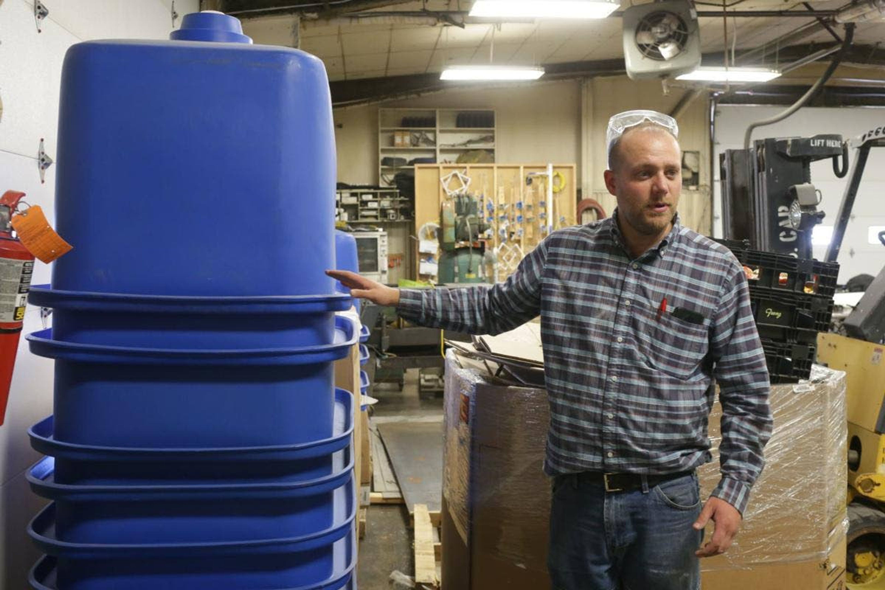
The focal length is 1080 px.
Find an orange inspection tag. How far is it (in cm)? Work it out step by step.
Pixel: (39, 234)
Edge pixels: (19, 213), (58, 256)
Apparent size = sqrt((58 - 19)**2 + (256 - 213)**2) = 58 px
True size ~ 11.0 cm
Depth = focal length * true size / apparent size = 1080 * 11.0 / 58 = 204.8 cm
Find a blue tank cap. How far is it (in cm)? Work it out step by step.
Pixel: (210, 28)
Edge pixels: (170, 33), (250, 38)
Apparent size = sqrt((250 - 170)**2 + (38 - 33)**2) = 80 px
True size ~ 16.2 cm
Depth = focal length * true size / apparent size = 1080 * 16.2 / 80 = 218.7 cm
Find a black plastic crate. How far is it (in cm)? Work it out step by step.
Pixel: (785, 271)
Edge pixels: (717, 240), (835, 285)
Apparent size = sqrt((835 - 717)**2 + (285 - 240)**2) = 126 px
True size ~ 37.8 cm
Depth = focal length * true size / apparent size = 1080 * 37.8 / 126 = 324.0 cm
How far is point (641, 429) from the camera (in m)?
2.413
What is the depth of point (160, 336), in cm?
208.1
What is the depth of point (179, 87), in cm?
206.6
